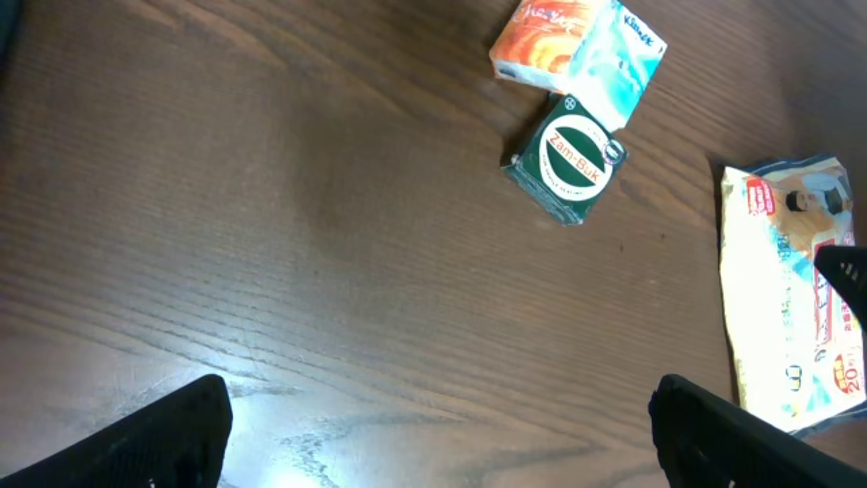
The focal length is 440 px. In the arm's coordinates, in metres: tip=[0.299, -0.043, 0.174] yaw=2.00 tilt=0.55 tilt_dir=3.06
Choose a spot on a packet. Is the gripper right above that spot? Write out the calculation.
Packet: pixel (793, 327)
Where the gripper would land: (347, 304)
Offset right in the picture ~ 0.352 m
Offset up in the picture ~ -0.025 m
Picture right, in the arm's axes = (cos(yaw), sin(yaw)) = (cos(2.00), sin(2.00)) = (-0.416, 0.909)
Picture up, in the arm's axes = (-sin(yaw), cos(yaw)) = (-0.909, -0.416)
Move = offset right * picture right + offset up * picture up = 0.352 * (-0.416, 0.909) + (-0.025) * (-0.909, -0.416) = (-0.124, 0.330) m
New position = tip + move = (0.299, -0.043) + (-0.124, 0.330) = (0.175, 0.287) m
Length of the move = sqrt((-0.124)**2 + 0.330**2) = 0.353 m
Lined up (within 0.02 m)? 0.353 >= 0.02, so no
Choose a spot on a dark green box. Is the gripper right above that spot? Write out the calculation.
Dark green box: pixel (564, 168)
Where the gripper would land: (347, 304)
Offset right in the picture ~ 0.134 m
Offset up in the picture ~ 0.088 m
Picture right, in the arm's axes = (cos(yaw), sin(yaw)) = (cos(2.00), sin(2.00)) = (-0.416, 0.909)
Picture up, in the arm's axes = (-sin(yaw), cos(yaw)) = (-0.909, -0.416)
Move = offset right * picture right + offset up * picture up = 0.134 * (-0.416, 0.909) + 0.088 * (-0.909, -0.416) = (-0.136, 0.085) m
New position = tip + move = (0.299, -0.043) + (-0.136, 0.085) = (0.163, 0.042) m
Length of the move = sqrt((-0.136)**2 + 0.085**2) = 0.160 m
Lined up (within 0.02 m)? 0.160 >= 0.02, so no
